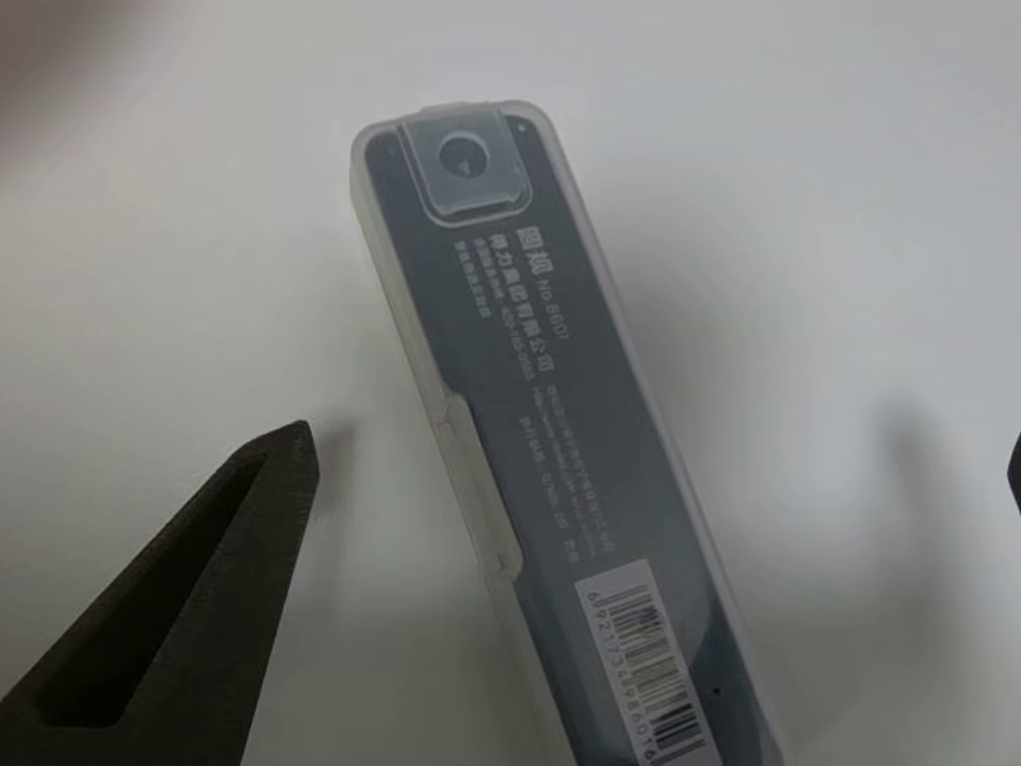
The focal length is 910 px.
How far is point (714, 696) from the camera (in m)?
0.152
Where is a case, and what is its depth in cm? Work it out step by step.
Position in the image: (603, 572)
Edges: (462, 509), (663, 433)
Apparent size = √((663 − 462)² + (509 − 433)²) = 215 px
Actual size ≈ 3.7 cm
Distance from the camera = focal length × actual size ÷ apparent size = 910 × 3.7 ÷ 215 = 15.7 cm
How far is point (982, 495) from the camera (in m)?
0.202
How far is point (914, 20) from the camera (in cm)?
22.9
